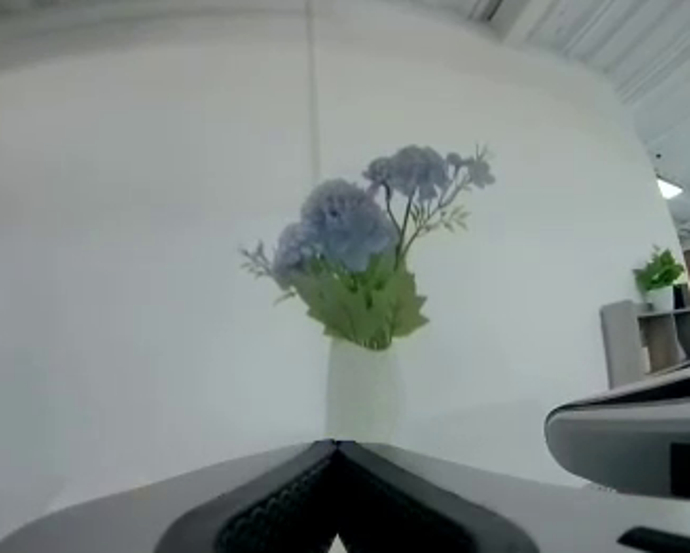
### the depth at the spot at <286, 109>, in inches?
26

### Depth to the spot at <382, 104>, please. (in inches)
28

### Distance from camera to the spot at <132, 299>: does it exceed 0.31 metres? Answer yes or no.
Yes.

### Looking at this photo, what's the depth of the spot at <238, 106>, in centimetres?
64

